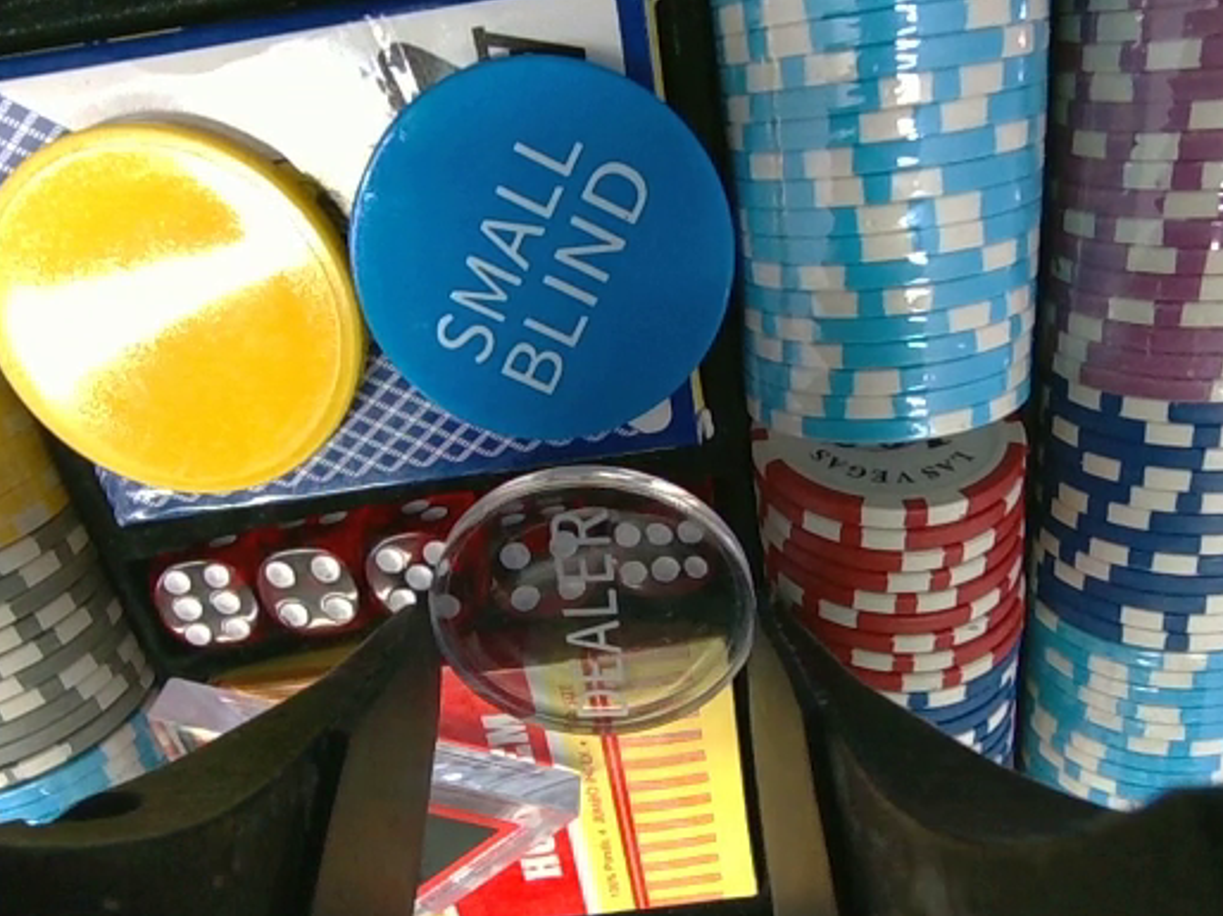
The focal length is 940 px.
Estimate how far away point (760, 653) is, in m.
0.14
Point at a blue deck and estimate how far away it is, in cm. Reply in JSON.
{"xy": [110, 72], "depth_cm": 11.4}
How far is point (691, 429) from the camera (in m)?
0.14
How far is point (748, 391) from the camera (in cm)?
13.3
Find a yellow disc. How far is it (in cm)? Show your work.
Pixel: (170, 305)
Opposite edges: (120, 124), (215, 493)
Size in pixels = sqrt((215 - 120)^2 + (493 - 124)^2) = 381 px
Actual size: about 5.0 cm
Distance = focal length * actual size / size in pixels = 940 * 5.0 / 381 = 12.3 cm
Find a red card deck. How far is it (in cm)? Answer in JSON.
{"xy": [631, 817], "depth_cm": 17.2}
